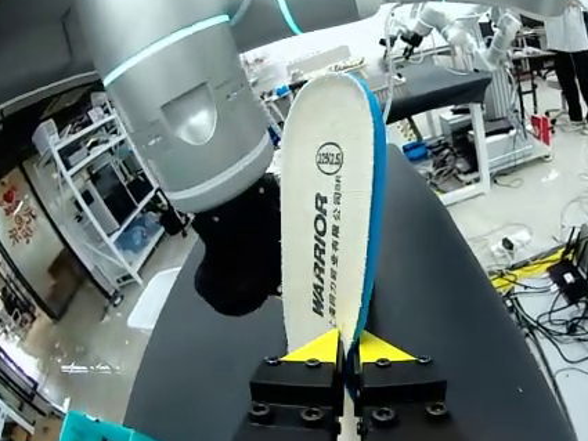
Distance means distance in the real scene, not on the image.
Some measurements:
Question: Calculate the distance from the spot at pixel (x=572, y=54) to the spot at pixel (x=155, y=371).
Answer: 277.0 centimetres.

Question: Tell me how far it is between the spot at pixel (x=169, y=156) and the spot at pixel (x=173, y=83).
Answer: 4.8 centimetres.

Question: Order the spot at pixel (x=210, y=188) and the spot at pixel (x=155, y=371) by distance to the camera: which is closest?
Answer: The spot at pixel (x=210, y=188).

